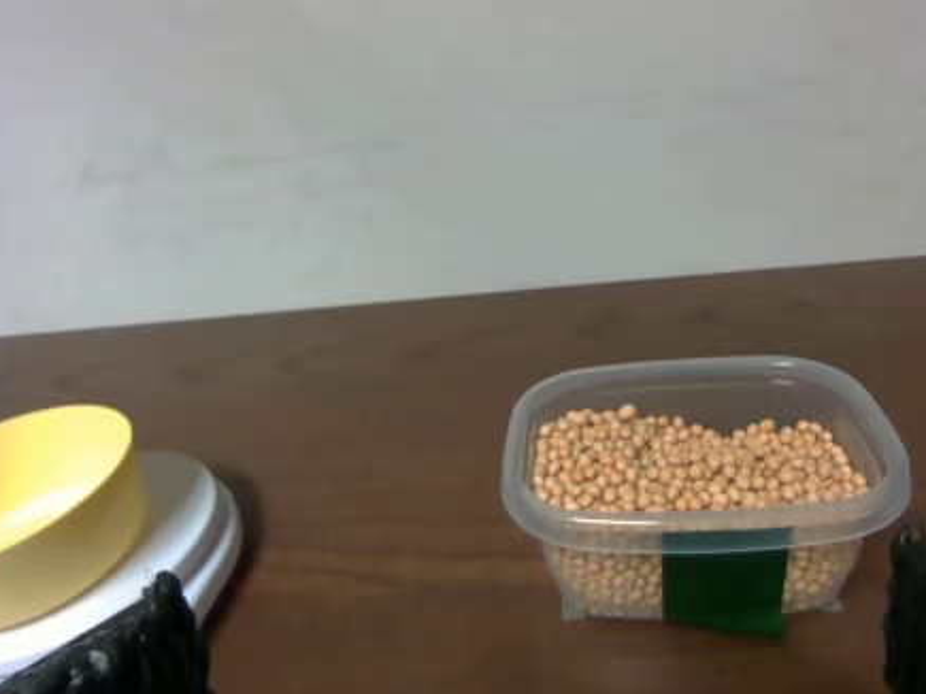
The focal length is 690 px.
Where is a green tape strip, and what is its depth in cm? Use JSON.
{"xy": [722, 586], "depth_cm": 27.2}
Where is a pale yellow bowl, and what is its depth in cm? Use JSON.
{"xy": [41, 488], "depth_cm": 34.8}
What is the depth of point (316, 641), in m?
0.311
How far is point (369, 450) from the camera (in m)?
0.435
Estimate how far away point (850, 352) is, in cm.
46.4
